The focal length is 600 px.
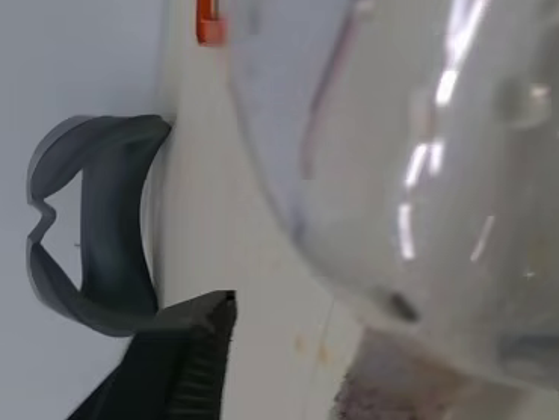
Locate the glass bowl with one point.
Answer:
(517, 117)

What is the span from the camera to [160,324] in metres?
0.08

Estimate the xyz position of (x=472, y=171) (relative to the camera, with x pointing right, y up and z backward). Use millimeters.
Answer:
(27, 5, -82)

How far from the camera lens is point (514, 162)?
7.7 centimetres

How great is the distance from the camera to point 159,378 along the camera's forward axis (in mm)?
69

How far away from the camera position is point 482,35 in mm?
88

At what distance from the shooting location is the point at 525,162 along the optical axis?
76 mm

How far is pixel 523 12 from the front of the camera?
0.08 meters

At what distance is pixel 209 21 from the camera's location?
33.7cm

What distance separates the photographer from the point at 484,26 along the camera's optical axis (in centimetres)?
8.8

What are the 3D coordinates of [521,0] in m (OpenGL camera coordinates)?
(0.034, 0.030, -0.084)
